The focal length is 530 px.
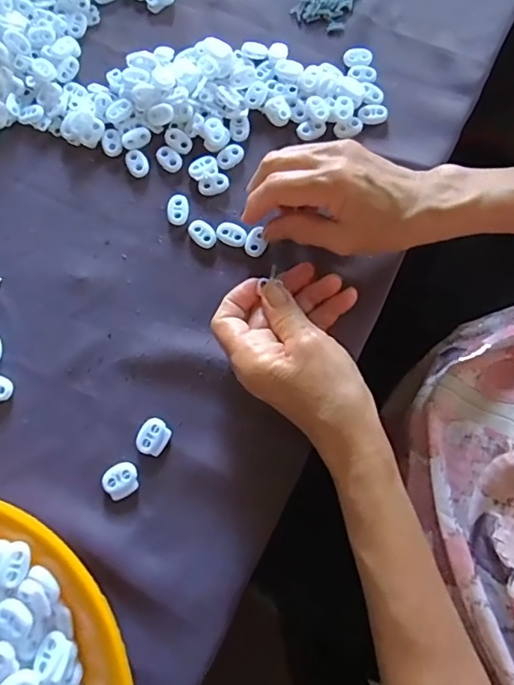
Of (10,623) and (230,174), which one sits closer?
(10,623)

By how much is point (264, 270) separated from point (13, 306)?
18.1 centimetres

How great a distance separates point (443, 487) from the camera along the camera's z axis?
353mm

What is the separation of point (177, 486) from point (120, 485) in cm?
3.6

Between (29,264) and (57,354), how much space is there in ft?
0.231

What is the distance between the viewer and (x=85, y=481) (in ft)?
1.201

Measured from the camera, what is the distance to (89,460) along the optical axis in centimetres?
36.7

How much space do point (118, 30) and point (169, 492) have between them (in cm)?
36.1

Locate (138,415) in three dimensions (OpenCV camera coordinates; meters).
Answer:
(-0.081, 0.042, 0.369)

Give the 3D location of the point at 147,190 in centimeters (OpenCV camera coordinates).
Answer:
(-8.5, -12.0, 38.5)

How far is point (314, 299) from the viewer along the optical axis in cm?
35.5

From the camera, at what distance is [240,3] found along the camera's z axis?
1.315ft

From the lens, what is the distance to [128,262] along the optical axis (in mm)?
382

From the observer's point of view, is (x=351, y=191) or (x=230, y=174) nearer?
(x=351, y=191)

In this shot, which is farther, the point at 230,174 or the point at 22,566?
the point at 230,174

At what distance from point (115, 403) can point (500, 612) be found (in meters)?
0.252

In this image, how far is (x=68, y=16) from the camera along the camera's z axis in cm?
39.0

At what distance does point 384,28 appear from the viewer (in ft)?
1.324

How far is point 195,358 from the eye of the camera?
371 millimetres

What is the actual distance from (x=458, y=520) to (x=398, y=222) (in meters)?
0.178

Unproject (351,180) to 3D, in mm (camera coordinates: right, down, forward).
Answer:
(55, -100, 305)
